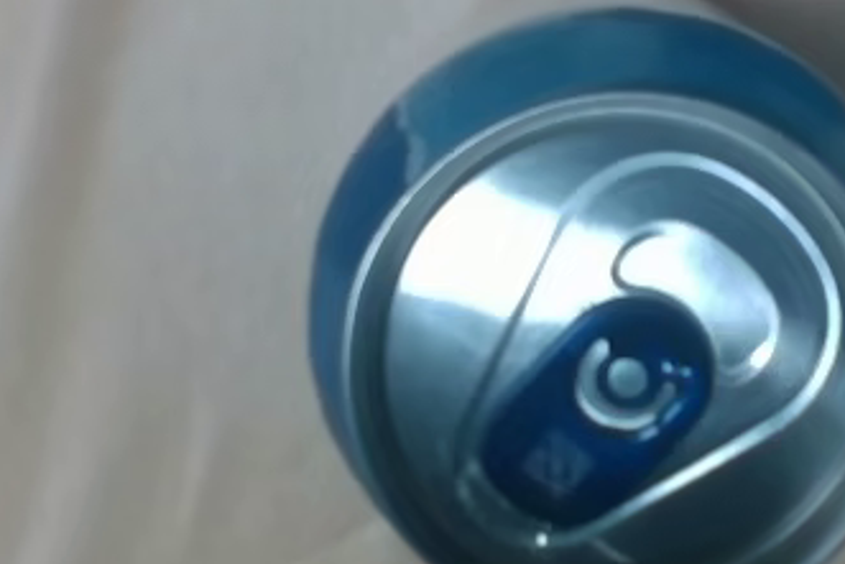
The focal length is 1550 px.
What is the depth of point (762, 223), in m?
0.150
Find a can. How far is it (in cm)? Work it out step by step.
Pixel: (621, 297)
Edges: (405, 537), (842, 101)
Size in pixels = sqrt((842 - 405)^2 + (537 - 101)^2) = 617 px
Actual size ≈ 6.3 cm
Distance from the camera = focal length * actual size / size in pixels = 1550 * 6.3 / 617 = 15.8 cm
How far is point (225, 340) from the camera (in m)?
0.319
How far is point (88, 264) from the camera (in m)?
0.313
